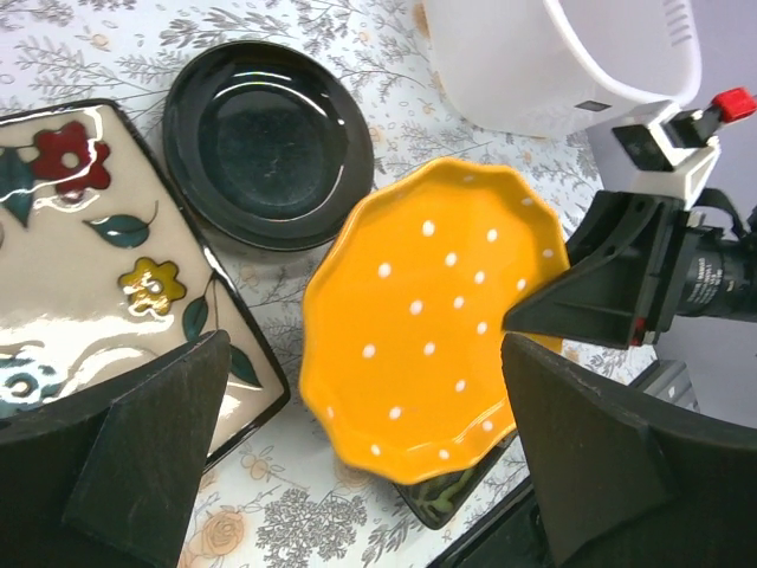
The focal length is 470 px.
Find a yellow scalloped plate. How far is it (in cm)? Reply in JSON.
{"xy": [427, 266], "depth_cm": 27.0}
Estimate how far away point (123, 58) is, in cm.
30.4
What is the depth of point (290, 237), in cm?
31.3
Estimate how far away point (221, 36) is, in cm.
34.6
